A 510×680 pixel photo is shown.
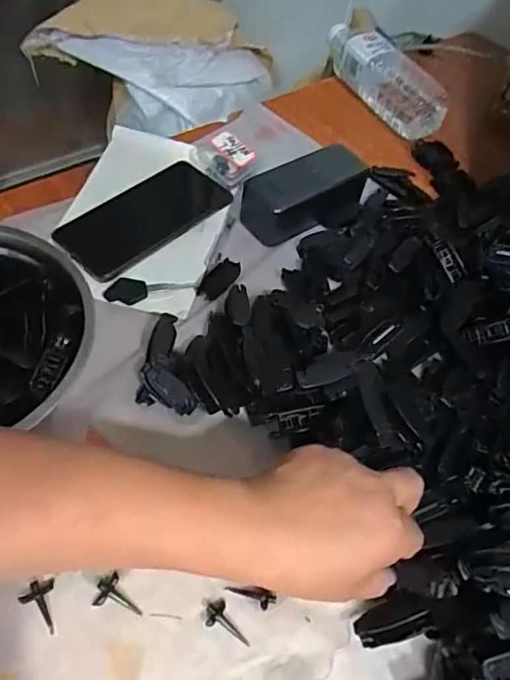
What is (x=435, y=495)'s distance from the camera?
359 millimetres

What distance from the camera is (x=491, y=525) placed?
34.1 centimetres

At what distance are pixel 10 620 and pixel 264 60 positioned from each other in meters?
1.090

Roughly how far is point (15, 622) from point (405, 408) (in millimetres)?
289

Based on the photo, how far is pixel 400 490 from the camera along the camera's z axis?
0.988ft

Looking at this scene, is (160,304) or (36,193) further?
(36,193)

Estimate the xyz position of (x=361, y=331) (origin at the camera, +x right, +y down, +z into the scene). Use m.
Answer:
(0.090, -0.007, 0.446)

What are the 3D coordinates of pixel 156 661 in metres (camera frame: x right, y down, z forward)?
(-0.059, 0.193, 0.317)

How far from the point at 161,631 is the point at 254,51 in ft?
3.490

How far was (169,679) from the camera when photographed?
31.3 cm

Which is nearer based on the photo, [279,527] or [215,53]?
[279,527]

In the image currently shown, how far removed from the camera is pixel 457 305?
1.460 feet

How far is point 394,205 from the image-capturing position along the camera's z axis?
53.8 centimetres

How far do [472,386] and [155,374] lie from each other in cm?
24.6

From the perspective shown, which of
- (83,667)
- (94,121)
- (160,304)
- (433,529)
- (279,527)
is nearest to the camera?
(279,527)

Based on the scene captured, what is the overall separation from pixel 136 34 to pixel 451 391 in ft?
3.080

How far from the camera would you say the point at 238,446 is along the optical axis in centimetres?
39.5

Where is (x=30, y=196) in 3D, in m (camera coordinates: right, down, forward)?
(-0.221, -0.141, 0.519)

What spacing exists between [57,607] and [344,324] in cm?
29.4

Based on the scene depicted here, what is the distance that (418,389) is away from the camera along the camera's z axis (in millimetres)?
405

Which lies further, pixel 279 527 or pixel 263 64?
pixel 263 64

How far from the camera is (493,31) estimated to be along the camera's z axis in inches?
28.63

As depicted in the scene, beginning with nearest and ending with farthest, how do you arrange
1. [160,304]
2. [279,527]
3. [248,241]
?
[279,527]
[160,304]
[248,241]
